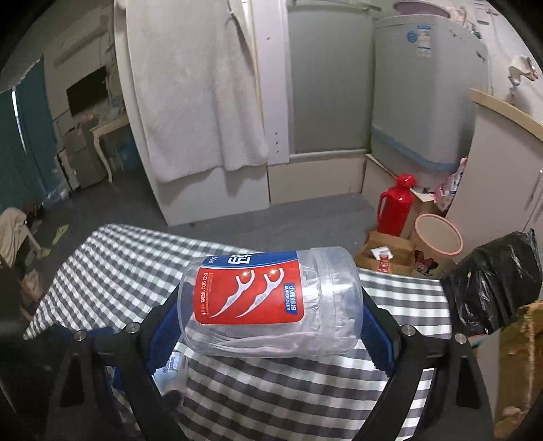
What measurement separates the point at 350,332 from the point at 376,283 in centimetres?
13.8

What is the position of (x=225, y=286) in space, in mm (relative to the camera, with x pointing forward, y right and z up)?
(92, -21, -27)

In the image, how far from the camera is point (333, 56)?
719mm

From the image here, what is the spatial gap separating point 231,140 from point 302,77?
45.8 centimetres

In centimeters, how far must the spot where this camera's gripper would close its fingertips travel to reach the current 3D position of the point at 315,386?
9.9

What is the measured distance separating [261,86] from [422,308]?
3.174 ft

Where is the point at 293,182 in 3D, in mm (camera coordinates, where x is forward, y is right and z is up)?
(1139, 120, 252)

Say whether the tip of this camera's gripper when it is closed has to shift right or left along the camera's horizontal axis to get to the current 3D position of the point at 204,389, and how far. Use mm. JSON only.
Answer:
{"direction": "left", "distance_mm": 59}

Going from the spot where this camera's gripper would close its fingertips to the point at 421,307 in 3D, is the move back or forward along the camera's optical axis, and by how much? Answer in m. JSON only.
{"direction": "forward", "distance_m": 0.035}

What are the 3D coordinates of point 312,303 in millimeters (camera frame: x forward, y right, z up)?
(88, 18, -34)

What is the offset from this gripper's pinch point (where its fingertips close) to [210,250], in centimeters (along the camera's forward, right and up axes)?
(12.9, -7.9, 0.8)

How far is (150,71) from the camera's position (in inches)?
22.13

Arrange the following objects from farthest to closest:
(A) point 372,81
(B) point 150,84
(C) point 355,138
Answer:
(C) point 355,138, (A) point 372,81, (B) point 150,84

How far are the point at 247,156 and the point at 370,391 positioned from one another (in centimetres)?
96.2

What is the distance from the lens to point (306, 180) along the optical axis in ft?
3.775

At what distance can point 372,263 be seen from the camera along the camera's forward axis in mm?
555

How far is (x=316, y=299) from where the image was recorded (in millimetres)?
88

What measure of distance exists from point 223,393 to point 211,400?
13 mm

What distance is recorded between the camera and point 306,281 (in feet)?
0.306

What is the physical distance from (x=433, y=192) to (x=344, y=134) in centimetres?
55.8

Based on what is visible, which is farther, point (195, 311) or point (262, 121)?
point (262, 121)

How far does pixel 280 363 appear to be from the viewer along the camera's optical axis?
15.2 centimetres

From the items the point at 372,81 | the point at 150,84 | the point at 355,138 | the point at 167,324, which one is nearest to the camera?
the point at 167,324

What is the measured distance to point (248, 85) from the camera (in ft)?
2.380

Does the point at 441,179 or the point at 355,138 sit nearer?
the point at 441,179

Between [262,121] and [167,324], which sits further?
[262,121]

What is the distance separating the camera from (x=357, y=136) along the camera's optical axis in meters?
1.022
